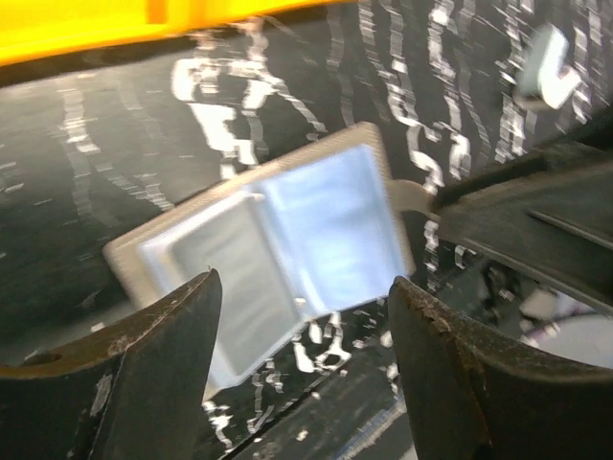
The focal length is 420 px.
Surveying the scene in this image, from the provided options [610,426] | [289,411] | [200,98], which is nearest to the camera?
[610,426]

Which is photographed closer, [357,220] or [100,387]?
[100,387]

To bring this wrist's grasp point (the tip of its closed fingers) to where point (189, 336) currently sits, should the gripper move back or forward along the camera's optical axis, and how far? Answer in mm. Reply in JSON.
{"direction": "back", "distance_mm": 36}

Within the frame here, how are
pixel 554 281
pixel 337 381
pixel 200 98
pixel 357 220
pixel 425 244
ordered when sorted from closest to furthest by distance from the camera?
pixel 554 281 < pixel 200 98 < pixel 357 220 < pixel 337 381 < pixel 425 244

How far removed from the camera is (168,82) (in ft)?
0.655

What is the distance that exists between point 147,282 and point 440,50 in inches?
10.20

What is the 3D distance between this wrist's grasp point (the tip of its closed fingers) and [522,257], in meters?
0.093

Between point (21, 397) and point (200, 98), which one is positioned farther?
point (200, 98)

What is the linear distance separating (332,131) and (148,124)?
11.2 centimetres

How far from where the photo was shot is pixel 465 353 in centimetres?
8.0

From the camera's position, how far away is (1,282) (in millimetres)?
172

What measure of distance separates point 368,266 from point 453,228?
0.084 metres

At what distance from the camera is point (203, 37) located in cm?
20.6

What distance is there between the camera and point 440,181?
1.074 feet

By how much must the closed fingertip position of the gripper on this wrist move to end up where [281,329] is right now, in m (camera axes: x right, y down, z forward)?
(-0.013, 0.039, 0.095)

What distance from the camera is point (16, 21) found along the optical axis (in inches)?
5.21

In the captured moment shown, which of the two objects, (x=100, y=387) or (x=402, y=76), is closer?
(x=100, y=387)

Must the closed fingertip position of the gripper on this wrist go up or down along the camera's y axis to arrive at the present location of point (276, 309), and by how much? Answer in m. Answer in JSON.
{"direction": "down", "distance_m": 0.027}

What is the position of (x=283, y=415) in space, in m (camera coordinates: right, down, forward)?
(-0.015, 0.123, 0.274)

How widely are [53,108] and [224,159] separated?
0.080 m

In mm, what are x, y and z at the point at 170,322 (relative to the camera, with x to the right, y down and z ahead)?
(-33, 22, 99)

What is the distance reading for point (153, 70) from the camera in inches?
7.68

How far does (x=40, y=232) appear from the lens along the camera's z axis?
0.178 meters

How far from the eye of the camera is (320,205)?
23.6 cm

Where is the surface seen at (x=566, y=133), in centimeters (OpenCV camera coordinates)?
(12.2, -4.5, 19.2)

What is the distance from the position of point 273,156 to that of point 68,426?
195 mm

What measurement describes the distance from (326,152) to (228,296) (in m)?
0.096
